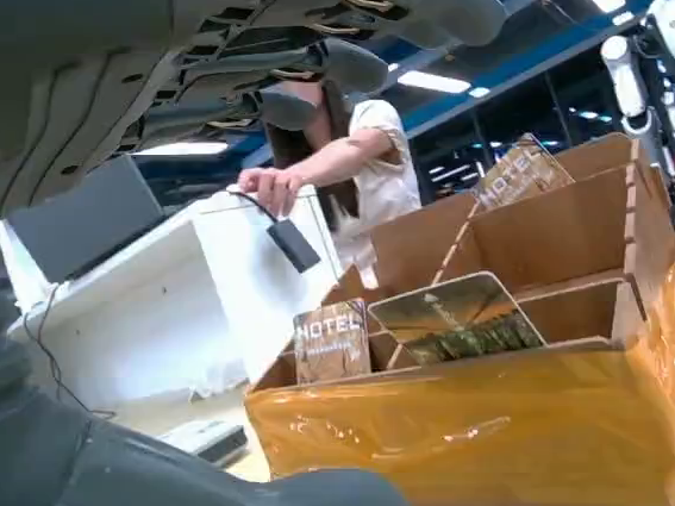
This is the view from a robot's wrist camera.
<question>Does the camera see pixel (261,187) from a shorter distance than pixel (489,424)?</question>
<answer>no</answer>
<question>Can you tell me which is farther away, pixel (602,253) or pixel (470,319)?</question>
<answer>pixel (602,253)</answer>
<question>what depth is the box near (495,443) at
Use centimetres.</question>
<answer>18.3 cm</answer>
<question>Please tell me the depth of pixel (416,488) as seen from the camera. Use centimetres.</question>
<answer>21.5 cm</answer>
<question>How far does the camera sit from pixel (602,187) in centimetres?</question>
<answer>25.6 cm</answer>
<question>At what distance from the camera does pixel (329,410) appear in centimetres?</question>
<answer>23.4 cm</answer>
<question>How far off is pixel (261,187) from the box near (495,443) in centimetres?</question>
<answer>50.5 cm</answer>
